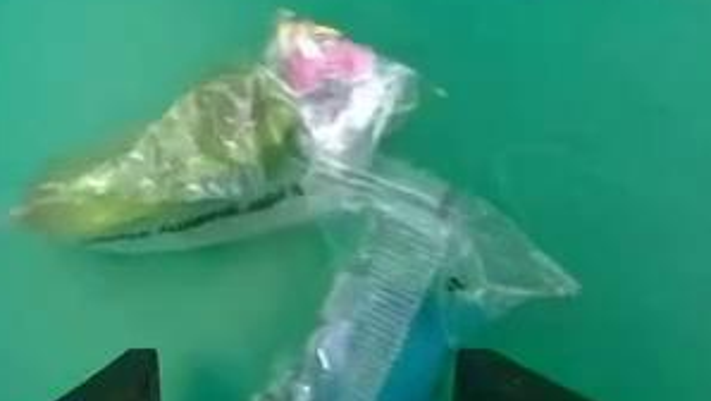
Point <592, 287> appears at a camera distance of 5.1 in.
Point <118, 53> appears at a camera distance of 5.3 in.
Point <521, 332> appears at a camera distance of 5.0 in.
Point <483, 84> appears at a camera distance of 5.3 in.
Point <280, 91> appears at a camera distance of 4.9 in.
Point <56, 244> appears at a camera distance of 5.0 in.
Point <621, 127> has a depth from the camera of 5.3 in.
